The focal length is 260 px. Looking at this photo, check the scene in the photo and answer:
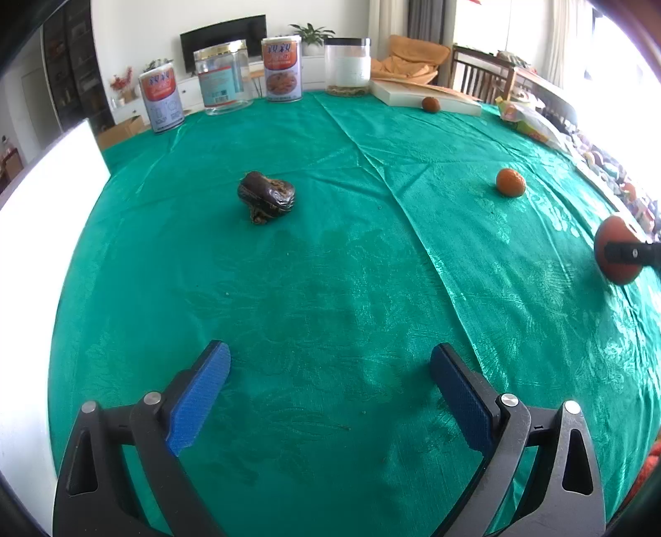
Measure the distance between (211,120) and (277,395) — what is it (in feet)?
1.309

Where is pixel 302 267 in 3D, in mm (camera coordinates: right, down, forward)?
(-16, -1, 145)

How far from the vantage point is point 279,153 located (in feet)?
0.758

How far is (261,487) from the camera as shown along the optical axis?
0.074 meters

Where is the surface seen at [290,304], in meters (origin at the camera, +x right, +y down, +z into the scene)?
(-0.020, 0.019, 0.130)

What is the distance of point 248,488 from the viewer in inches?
2.89

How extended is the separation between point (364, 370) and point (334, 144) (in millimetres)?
219

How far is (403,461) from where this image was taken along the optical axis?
0.082 meters

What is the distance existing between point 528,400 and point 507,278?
80 mm

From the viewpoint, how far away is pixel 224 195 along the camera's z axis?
0.625 feet

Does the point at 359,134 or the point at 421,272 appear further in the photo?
the point at 359,134

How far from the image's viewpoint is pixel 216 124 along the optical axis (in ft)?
1.004

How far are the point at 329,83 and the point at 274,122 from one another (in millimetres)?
180

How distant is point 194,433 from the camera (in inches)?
2.63

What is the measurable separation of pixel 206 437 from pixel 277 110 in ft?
1.293

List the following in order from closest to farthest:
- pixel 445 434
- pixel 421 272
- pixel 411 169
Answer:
pixel 445 434, pixel 421 272, pixel 411 169

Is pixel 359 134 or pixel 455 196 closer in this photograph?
pixel 455 196

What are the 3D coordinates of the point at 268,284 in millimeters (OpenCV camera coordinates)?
(-34, 8, 138)

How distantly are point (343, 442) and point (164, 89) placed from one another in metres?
0.483

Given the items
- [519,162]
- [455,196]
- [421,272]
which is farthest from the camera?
[519,162]

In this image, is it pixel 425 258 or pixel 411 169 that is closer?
pixel 425 258

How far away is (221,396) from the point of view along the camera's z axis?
99mm

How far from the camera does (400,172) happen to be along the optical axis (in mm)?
210
